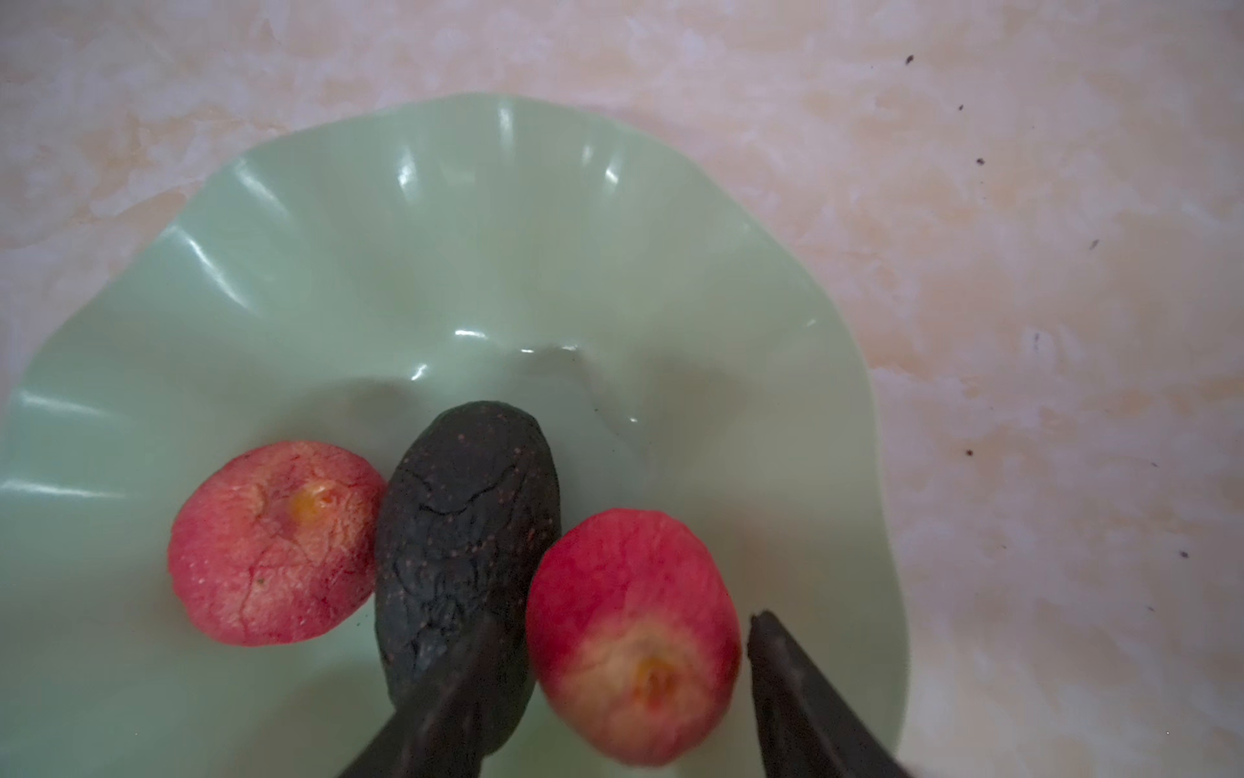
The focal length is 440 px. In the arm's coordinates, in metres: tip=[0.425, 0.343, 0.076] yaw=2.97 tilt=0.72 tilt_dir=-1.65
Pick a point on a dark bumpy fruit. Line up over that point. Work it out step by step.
Dark bumpy fruit: pixel (464, 526)
Spot straight below the gripper: (613, 639)
Offset right in the picture ≈ -0.038 m
Offset up in the picture ≈ 0.022 m
Picture right, in the arm's axes = (cos(yaw), sin(yaw)) = (cos(2.97), sin(2.97)) = (-0.985, 0.171)
Picture up, in the arm's axes = (-sin(yaw), cos(yaw)) = (-0.171, -0.985)
Move = offset right × picture right + offset up × picture up = -0.038 × (-0.985, 0.171) + 0.022 × (-0.171, -0.985) = (0.034, -0.028) m
Goal = tip + move = (0.425, 0.343) + (0.034, -0.028) = (0.459, 0.315) m
Length of the move = √(0.034² + (-0.028)²) = 0.044 m
Lined up already (within 0.02 m)? 0.044 ≥ 0.02, so no
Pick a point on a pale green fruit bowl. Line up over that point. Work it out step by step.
Pale green fruit bowl: pixel (471, 235)
Spot straight below the gripper: (613, 639)
Offset right in the picture ≈ -0.048 m
Offset up in the picture ≈ 0.109 m
Picture right, in the arm's axes = (cos(yaw), sin(yaw)) = (cos(2.97), sin(2.97)) = (-0.985, 0.171)
Picture up, in the arm's axes = (-sin(yaw), cos(yaw)) = (-0.171, -0.985)
Move = offset right × picture right + offset up × picture up = -0.048 × (-0.985, 0.171) + 0.109 × (-0.171, -0.985) = (0.029, -0.116) m
Goal = tip + move = (0.425, 0.343) + (0.029, -0.116) = (0.454, 0.227) m
Length of the move = √(0.029² + (-0.116)²) = 0.120 m
Lined up already (within 0.02 m)? 0.120 ≥ 0.02, so no
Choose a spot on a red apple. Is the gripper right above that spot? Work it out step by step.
Red apple: pixel (273, 542)
Spot straight below the gripper: (613, 639)
Offset right in the picture ≈ -0.086 m
Offset up in the picture ≈ 0.019 m
Picture right, in the arm's axes = (cos(yaw), sin(yaw)) = (cos(2.97), sin(2.97)) = (-0.985, 0.171)
Picture up, in the arm's axes = (-sin(yaw), cos(yaw)) = (-0.171, -0.985)
Move = offset right × picture right + offset up × picture up = -0.086 × (-0.985, 0.171) + 0.019 × (-0.171, -0.985) = (0.081, -0.033) m
Goal = tip + move = (0.425, 0.343) + (0.081, -0.033) = (0.506, 0.310) m
Length of the move = √(0.081² + (-0.033)²) = 0.087 m
Lined up (within 0.02 m)? 0.087 ≥ 0.02, so no
